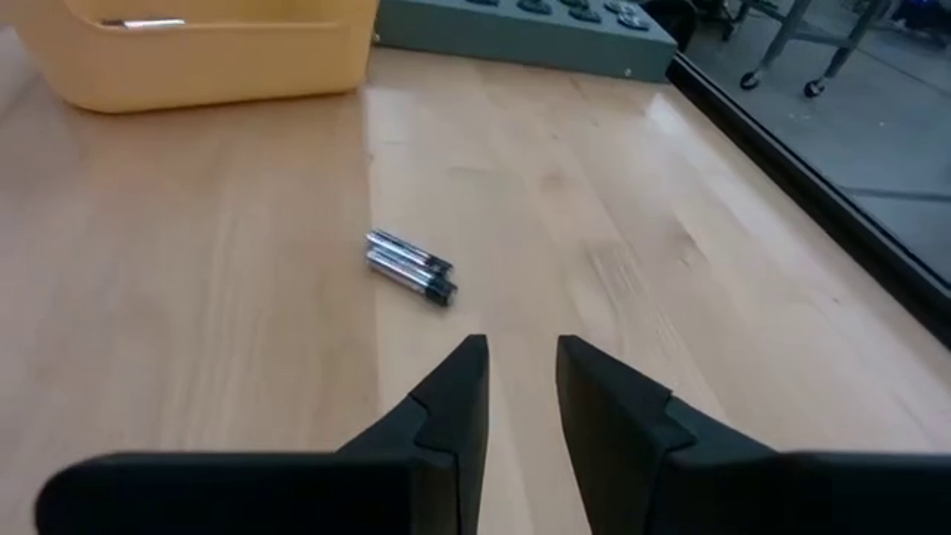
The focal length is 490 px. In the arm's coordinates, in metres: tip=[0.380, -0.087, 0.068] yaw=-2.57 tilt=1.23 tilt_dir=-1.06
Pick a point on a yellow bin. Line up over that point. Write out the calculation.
Yellow bin: at (253, 49)
Going straight down, the gripper lands at: (472, 496)
Offset right in the picture: about -0.139 m
Offset up in the picture: about 0.220 m
Picture right, in the arm's axes = (cos(yaw), sin(yaw)) = (cos(-2.57), sin(-2.57)) = (-0.841, -0.541)
Picture up, in the arm's axes = (-sin(yaw), cos(yaw)) = (0.541, -0.841)
Move = offset right * picture right + offset up * picture up = -0.139 * (-0.841, -0.541) + 0.220 * (0.541, -0.841) = (0.236, -0.110) m
New position = tip + move = (0.380, -0.087) + (0.236, -0.110) = (0.616, -0.197) m
Length of the move = sqrt(0.236^2 + (-0.110)^2) = 0.260 m
Lined up before the move (within 0.02 m)? 0.260 >= 0.02, so no
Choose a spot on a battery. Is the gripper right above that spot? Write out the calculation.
Battery: at (413, 277)
Going straight down, the gripper lands at: (472, 496)
Offset right in the picture: about -0.029 m
Offset up in the picture: about 0.091 m
Picture right, in the arm's axes = (cos(yaw), sin(yaw)) = (cos(-2.57), sin(-2.57)) = (-0.841, -0.541)
Picture up, in the arm's axes = (-sin(yaw), cos(yaw)) = (0.541, -0.841)
Move = offset right * picture right + offset up * picture up = -0.029 * (-0.841, -0.541) + 0.091 * (0.541, -0.841) = (0.074, -0.061) m
New position = tip + move = (0.380, -0.087) + (0.074, -0.061) = (0.454, -0.148) m
Length of the move = sqrt(0.074^2 + (-0.061)^2) = 0.096 m
Lined up (within 0.02 m)? 0.096 >= 0.02, so no
